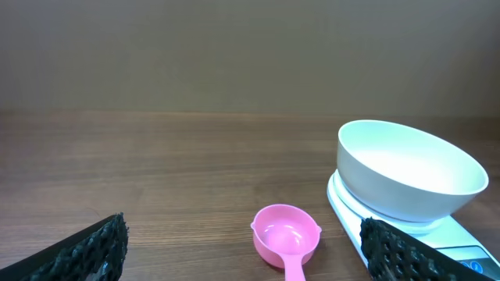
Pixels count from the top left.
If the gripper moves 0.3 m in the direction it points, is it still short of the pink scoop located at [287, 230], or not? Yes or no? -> no
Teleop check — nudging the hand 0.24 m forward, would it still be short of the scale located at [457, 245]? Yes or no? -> no
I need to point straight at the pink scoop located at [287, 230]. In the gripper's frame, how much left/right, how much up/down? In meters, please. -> The sideways and vertical offset from the gripper's axis to the pink scoop located at [287, 230] is 0.045 m to the right and 0.162 m down.
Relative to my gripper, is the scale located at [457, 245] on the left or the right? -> To grasp the scale located at [457, 245], the jaws have to slide right.
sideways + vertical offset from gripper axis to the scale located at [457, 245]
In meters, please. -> In the end effector's frame, pointing the fingers straight at the scale located at [457, 245] calls for a shift of 0.244 m to the right and 0.168 m down.
